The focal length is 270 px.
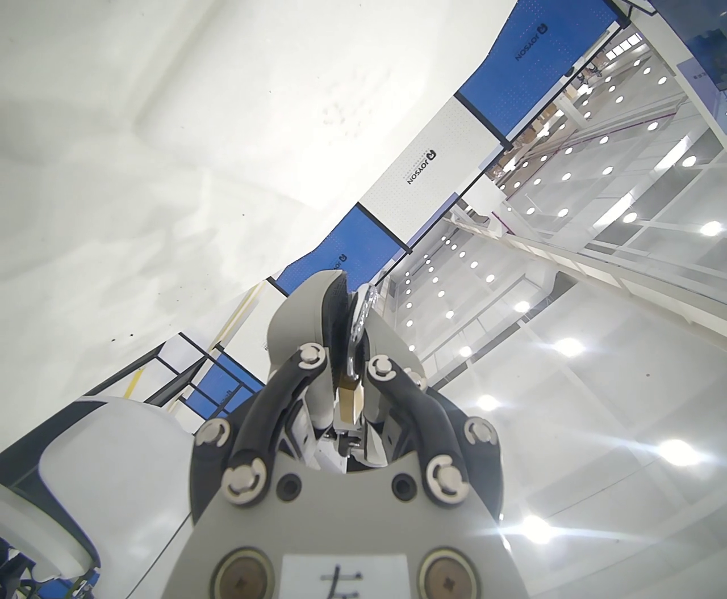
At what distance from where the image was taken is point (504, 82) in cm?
237.1

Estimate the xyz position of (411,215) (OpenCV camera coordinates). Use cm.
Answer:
(63.8, -93.7, 300.4)

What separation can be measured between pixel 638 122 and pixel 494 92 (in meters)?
10.68

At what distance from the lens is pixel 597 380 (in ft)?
20.43

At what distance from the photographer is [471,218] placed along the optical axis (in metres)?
12.01

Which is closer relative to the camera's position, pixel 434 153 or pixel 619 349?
pixel 434 153

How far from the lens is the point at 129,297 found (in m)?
0.17

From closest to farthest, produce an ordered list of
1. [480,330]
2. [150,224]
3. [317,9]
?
[317,9] < [150,224] < [480,330]

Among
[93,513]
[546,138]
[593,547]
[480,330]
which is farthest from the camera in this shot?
[546,138]

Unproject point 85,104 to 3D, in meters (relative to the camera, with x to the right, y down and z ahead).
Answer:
(-0.075, -0.054, 0.068)

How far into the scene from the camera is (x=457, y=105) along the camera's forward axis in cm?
252.7

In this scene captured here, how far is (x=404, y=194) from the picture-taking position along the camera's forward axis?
293.5cm

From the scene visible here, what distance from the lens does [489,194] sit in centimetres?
1017.2

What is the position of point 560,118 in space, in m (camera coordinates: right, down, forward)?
(8.957, -7.864, 11.044)

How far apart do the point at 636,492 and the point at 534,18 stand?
748.5 cm

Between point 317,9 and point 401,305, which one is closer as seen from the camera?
point 317,9

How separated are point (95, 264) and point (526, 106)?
3.38 metres

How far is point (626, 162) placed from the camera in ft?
26.22

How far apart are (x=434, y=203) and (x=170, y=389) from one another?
9.534 feet

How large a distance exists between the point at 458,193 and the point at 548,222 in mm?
9293

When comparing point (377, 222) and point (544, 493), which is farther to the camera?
point (544, 493)

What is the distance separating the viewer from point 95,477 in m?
0.32

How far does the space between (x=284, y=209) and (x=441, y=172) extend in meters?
2.95
